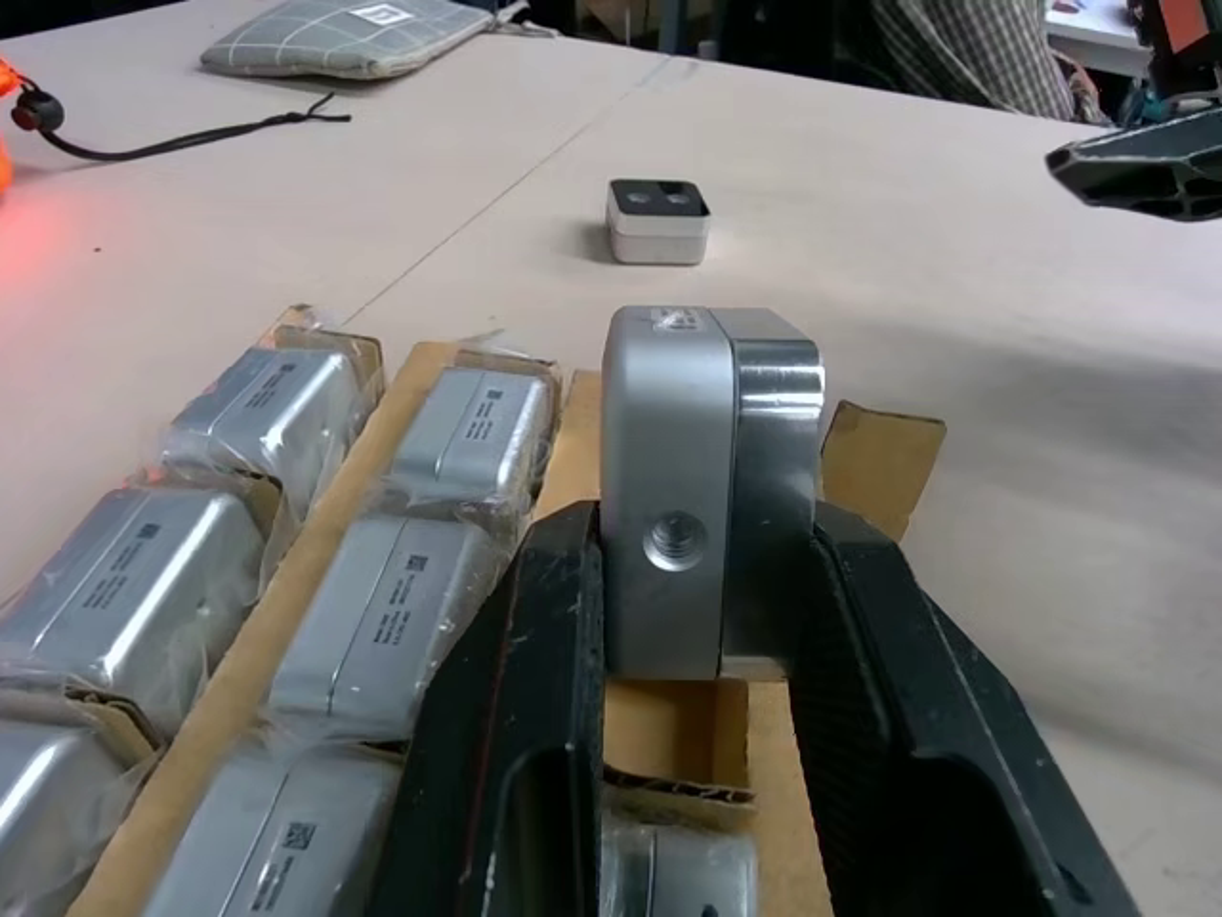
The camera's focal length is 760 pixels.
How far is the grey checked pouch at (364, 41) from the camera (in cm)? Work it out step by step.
Physical size ≈ 16.9 cm
Edges: (216, 41), (466, 41)
Apparent size = 466 − 216 = 250 px
Depth = focal length × physical size ÷ apparent size = 760 × 16.9 ÷ 250 = 51.4 cm
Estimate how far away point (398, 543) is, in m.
0.13
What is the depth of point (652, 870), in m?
0.09
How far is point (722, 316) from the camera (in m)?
0.09
